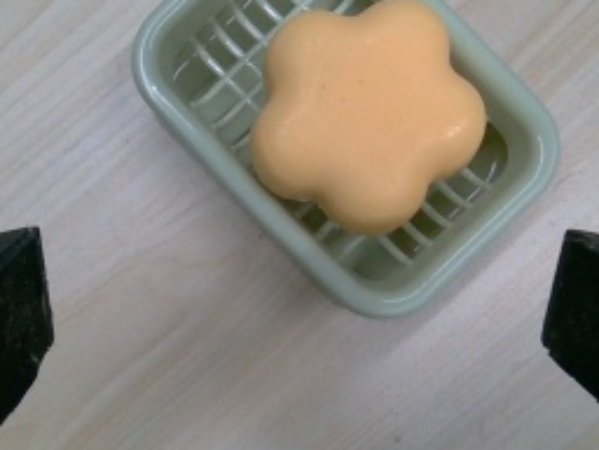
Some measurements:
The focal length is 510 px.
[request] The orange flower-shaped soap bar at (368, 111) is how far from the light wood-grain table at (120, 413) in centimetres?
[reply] Straight line: 13.7 cm.
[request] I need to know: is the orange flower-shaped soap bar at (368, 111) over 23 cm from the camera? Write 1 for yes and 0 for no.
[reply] 0
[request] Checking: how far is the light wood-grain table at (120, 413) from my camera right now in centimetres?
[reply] Depth: 18.0 cm.
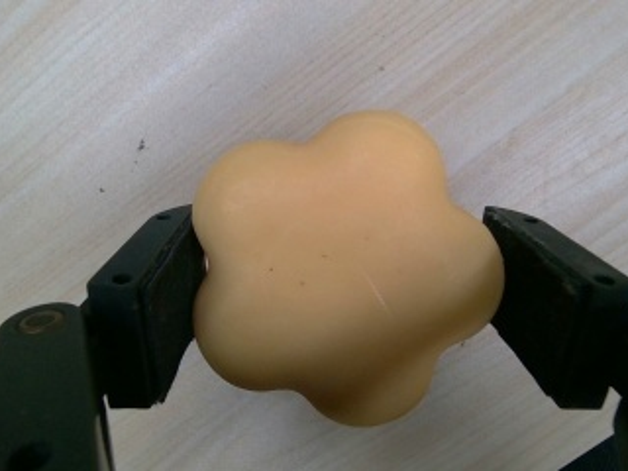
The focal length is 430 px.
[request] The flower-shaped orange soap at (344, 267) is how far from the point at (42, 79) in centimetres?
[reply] Straight line: 12.0 cm.
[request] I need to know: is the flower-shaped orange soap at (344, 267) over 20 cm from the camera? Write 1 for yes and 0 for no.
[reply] 0
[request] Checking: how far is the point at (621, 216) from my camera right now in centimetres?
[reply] Depth: 13.8 cm.
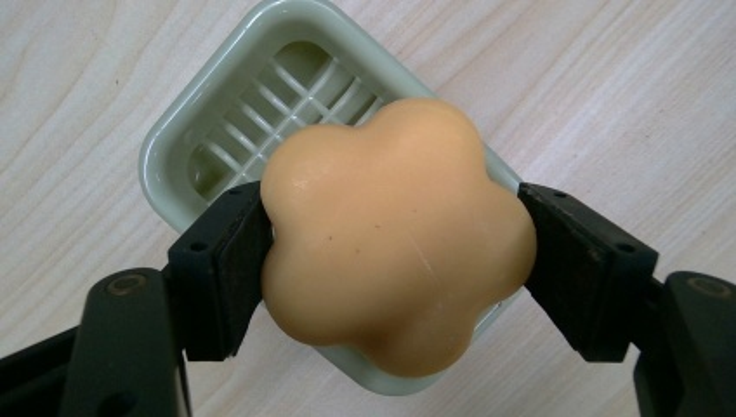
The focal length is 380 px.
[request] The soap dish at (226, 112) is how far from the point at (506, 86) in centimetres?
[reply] Straight line: 10.5 cm.
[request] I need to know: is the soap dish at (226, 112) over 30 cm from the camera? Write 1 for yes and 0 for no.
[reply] 0
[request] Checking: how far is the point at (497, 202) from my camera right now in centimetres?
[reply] Depth: 8.4 cm.
